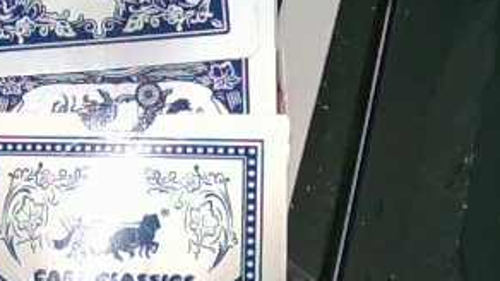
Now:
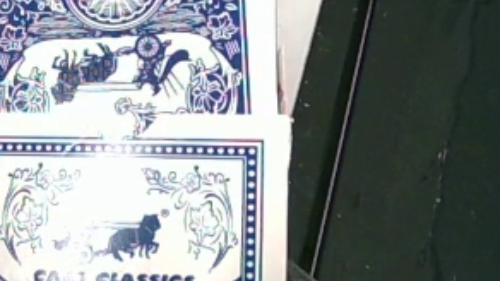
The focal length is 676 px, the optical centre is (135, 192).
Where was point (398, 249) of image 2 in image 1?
[424, 257]
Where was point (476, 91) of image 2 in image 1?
out of view
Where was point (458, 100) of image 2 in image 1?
[483, 101]
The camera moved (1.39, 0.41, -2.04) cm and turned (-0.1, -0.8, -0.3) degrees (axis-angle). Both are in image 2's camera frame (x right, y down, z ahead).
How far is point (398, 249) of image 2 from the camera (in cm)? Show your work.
Match in image 1: (424, 257)
Lens distortion: small
Without the rotation = (424, 257) rotated by (0.1, 0.8, 0.3) degrees = (435, 258)
Shift in x = 435 - 398 = 37 px
Pixels from centre = 435 - 135 = 300 px
Depth = (focal length * move right - pixels from centre * move ahead) / shift = (676 * 1.39 - 300 * (-2.04)) / 37 = (939.64 - (-612)) / 37 = 1551.64 / 37 = 41.9 cm
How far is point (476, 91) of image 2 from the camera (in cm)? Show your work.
Match in image 1: out of view, so can't triangulate
Depth ≈ 43.3 cm
